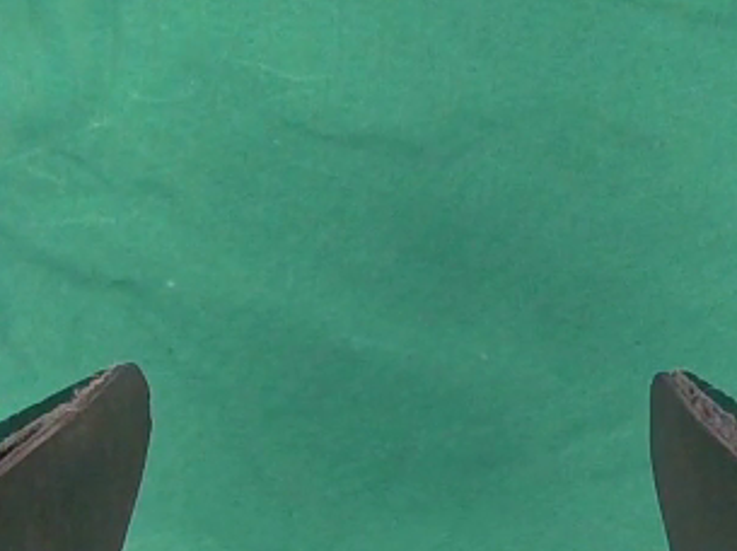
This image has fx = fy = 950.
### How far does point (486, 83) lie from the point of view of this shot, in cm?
26.7 cm, roughly.

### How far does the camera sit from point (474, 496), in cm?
About 28.6 cm from the camera.

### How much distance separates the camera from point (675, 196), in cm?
It's about 27.0 cm away.

